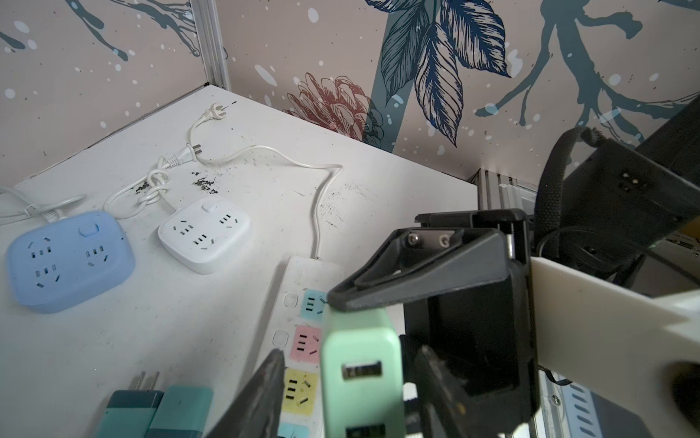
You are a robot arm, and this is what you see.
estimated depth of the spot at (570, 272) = 11.0 cm
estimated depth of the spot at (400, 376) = 7.9 cm
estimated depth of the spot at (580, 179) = 16.2 cm
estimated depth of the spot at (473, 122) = 54.5 cm
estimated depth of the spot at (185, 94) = 63.0 cm
